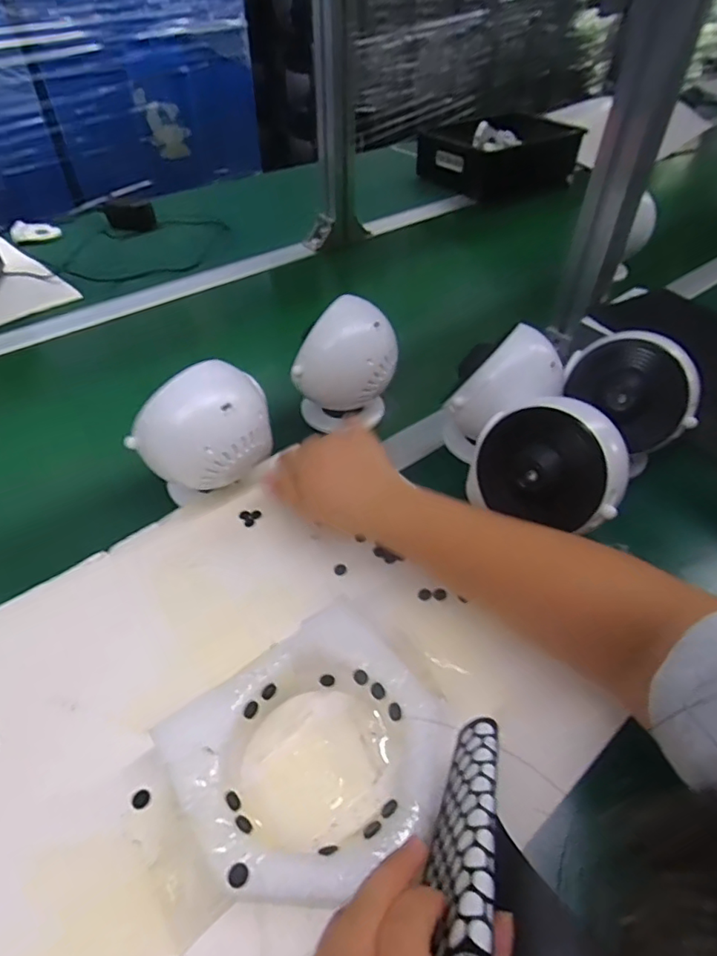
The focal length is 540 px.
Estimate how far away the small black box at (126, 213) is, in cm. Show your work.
Endpoints: (102, 211), (156, 215)
Real span ≈ 8.9 cm
Apparent span = √((156 - 102)² + (215 - 211)²) = 54 px
Depth = focal length · real span / apparent span = 540 · 8.9 / 54 = 89.0 cm
